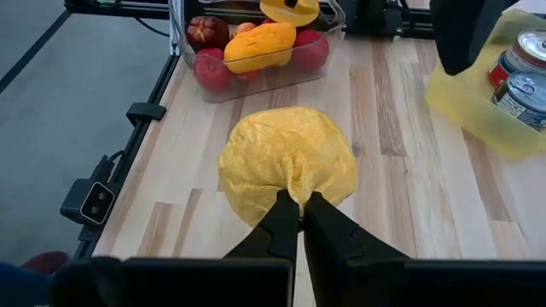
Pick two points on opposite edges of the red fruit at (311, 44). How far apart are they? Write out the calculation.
Actual span ≈ 6.6 cm
Endpoints: (305, 69), (316, 31)
Apparent span = √((316 − 305)² + (69 − 31)²) = 40 px
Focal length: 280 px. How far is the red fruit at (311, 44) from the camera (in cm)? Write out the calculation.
Distance from the camera = focal length × actual span ÷ apparent span = 280 × 6.6 ÷ 40 = 46.2 cm
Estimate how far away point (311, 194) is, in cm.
10.1
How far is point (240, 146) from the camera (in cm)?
13.5
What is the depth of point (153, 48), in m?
1.831
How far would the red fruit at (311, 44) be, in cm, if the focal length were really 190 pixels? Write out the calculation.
Distance from the camera = focal length × actual span ÷ apparent span = 190 × 6.6 ÷ 40 = 31.4 cm
